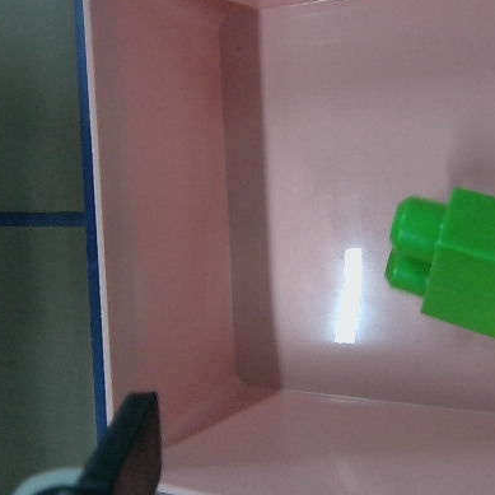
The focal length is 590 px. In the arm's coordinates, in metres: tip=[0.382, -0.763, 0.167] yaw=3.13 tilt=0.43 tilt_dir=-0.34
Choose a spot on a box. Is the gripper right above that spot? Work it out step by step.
Box: pixel (325, 55)
Where the gripper would land: (424, 320)
Gap right in the picture ≈ -0.058 m
Gap up in the picture ≈ 0.136 m
Picture right, in the arm's axes = (cos(yaw), sin(yaw)) = (cos(3.13), sin(3.13)) = (-1.000, 0.012)
Picture up, in the arm's axes = (-sin(yaw), cos(yaw)) = (-0.012, -1.000)
Move = gap right · picture right + gap up · picture up = -0.058 · (-1.000, 0.012) + 0.136 · (-0.012, -1.000) = (0.056, -0.137) m
Target = tip + move = (0.382, -0.763) + (0.056, -0.137) = (0.438, -0.900) m
Length of the move = √(0.056² + (-0.137)²) = 0.148 m
Lined up (within 0.02 m)? 0.148 ≥ 0.02, so no
